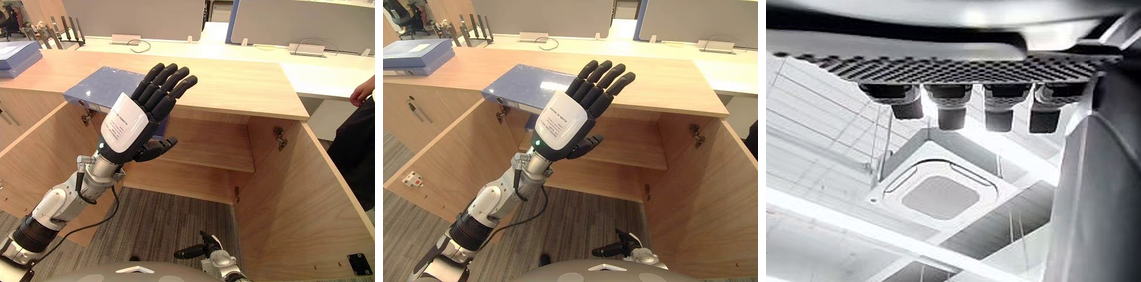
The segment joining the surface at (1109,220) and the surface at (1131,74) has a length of 2 cm.
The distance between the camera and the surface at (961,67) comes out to 8 cm.
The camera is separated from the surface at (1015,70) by 8 cm.
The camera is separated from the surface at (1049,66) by 8 cm.
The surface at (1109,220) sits 6 cm from the camera.
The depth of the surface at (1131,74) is 6 cm.
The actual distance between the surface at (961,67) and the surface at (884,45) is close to 2 cm.
